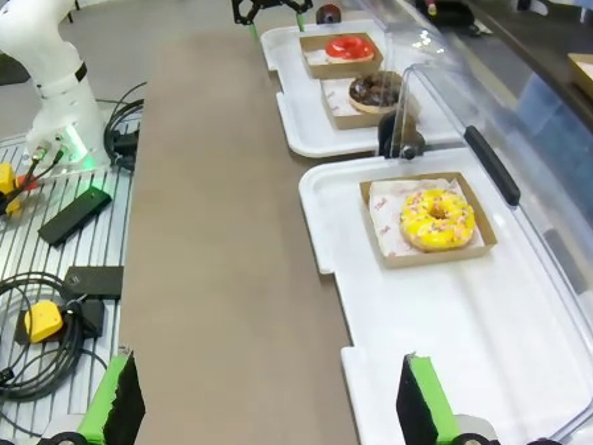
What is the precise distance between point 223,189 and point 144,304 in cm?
20.9

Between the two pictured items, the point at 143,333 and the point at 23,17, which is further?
the point at 23,17

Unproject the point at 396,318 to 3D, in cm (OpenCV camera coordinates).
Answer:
(10.9, 10.3, 50.2)

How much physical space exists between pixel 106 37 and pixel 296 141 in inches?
132.22

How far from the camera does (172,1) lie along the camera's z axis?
149.94 inches

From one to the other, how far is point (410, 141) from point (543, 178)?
0.260 m

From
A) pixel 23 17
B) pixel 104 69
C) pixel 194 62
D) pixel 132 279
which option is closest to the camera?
pixel 132 279

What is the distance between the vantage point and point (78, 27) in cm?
365.4

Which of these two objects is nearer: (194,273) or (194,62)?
(194,273)

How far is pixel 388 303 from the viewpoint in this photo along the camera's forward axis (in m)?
0.519

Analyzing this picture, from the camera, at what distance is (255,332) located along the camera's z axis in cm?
50.9

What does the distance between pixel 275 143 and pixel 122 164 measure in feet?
1.282

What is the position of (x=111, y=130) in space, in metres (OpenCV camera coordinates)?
(-0.404, -0.206, 0.987)

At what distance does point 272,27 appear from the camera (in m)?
1.051

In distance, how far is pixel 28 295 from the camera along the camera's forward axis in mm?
714

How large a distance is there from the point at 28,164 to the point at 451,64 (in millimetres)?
906

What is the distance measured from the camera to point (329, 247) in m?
0.557

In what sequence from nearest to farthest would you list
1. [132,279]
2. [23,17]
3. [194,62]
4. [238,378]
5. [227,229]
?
[238,378] < [132,279] < [227,229] < [23,17] < [194,62]

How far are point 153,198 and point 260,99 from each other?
11.21 inches

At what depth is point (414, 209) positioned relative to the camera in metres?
0.577

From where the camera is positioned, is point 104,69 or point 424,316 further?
point 104,69

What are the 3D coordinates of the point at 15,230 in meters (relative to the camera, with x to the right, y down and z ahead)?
(-0.557, 0.014, 0.838)

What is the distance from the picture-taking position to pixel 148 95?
87.7 cm
